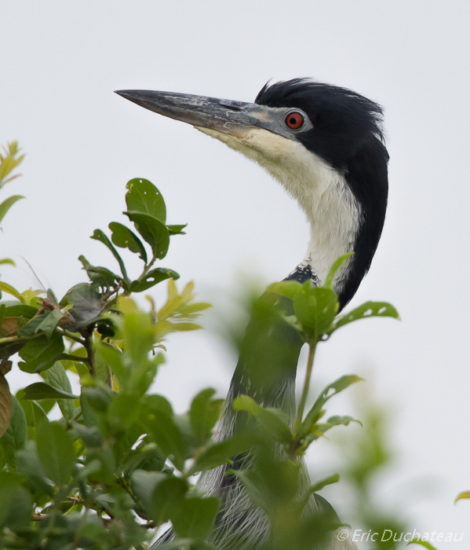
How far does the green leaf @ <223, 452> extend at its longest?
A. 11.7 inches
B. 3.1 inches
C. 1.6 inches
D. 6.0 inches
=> C
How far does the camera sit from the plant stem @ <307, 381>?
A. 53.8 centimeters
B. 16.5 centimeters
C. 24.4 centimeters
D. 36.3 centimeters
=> A
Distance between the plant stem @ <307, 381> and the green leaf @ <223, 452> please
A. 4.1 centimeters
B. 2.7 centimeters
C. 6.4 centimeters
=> C
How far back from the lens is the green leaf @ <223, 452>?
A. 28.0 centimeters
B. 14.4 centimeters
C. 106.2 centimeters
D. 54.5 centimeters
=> D
